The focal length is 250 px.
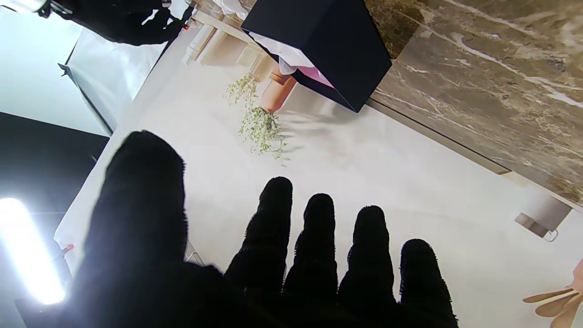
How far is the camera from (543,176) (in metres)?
0.336

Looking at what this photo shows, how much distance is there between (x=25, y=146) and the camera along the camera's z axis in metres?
2.613

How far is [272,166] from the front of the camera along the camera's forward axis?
70.9 centimetres

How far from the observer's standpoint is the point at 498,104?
0.817 ft

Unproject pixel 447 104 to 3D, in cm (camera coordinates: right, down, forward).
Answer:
(19.9, -8.4, 32.4)

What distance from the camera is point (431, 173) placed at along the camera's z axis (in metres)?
0.521

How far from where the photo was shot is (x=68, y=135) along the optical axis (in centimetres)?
294.7

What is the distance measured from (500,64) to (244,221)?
64.7 centimetres

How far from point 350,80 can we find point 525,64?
15.1 cm

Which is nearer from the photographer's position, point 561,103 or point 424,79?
point 561,103

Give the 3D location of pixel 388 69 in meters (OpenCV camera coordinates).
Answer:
(0.120, -0.126, 0.318)

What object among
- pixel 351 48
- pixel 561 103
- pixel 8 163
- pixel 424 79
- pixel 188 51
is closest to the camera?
pixel 561 103

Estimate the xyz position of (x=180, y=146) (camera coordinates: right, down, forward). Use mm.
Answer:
(-419, -79, 906)

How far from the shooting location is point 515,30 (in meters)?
0.161

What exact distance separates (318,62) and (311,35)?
0.084 ft

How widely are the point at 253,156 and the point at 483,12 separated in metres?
0.637

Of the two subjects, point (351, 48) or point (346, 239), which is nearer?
point (351, 48)

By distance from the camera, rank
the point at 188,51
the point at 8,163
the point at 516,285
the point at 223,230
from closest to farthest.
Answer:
the point at 516,285 → the point at 223,230 → the point at 188,51 → the point at 8,163

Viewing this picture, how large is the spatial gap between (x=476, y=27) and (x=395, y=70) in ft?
0.491

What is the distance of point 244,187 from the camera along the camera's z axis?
2.425 ft

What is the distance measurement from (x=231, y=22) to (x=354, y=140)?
499 mm

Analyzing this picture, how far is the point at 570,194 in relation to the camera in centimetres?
32.9

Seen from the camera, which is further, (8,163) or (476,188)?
(8,163)
